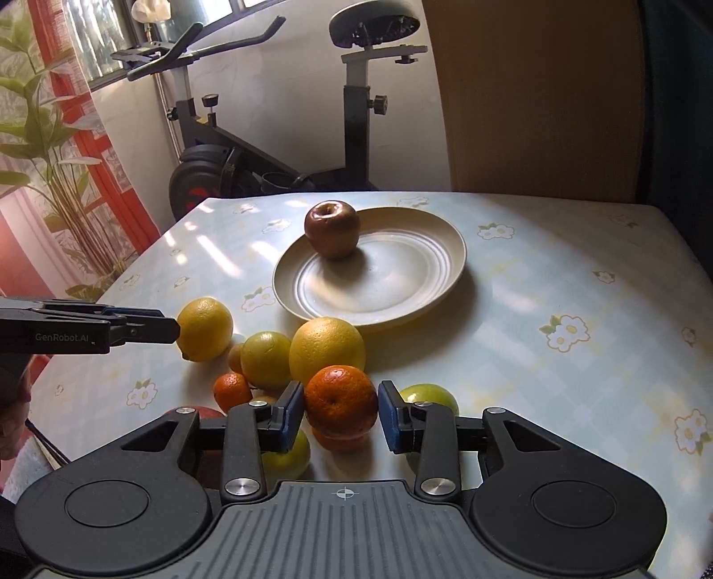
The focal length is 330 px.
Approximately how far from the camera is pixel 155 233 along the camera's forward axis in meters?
0.913

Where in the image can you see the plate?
[401, 303]

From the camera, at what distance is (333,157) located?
3.750 ft

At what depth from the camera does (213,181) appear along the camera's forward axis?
102.2 cm

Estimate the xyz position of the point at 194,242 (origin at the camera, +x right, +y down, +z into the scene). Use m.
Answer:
(-0.259, -0.120, 0.538)

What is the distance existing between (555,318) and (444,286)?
10.6 cm

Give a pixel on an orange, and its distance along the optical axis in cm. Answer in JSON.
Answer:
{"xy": [342, 401], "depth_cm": 13.1}

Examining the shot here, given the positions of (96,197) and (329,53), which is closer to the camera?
(96,197)

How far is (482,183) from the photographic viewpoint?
456 millimetres

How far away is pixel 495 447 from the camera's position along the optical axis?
7.0 cm

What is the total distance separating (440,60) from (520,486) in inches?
19.23

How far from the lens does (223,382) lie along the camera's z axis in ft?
0.810

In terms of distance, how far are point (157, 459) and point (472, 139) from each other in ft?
1.674

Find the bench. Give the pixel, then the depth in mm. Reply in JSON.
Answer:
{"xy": [557, 276], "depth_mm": 281}

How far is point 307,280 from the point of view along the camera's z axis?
14.31 inches

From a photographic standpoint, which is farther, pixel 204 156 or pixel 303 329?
pixel 204 156

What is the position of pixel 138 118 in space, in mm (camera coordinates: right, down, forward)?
(-848, -805, 1027)

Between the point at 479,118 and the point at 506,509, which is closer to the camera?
the point at 506,509

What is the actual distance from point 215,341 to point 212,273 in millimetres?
175

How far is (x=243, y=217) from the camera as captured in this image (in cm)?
55.8
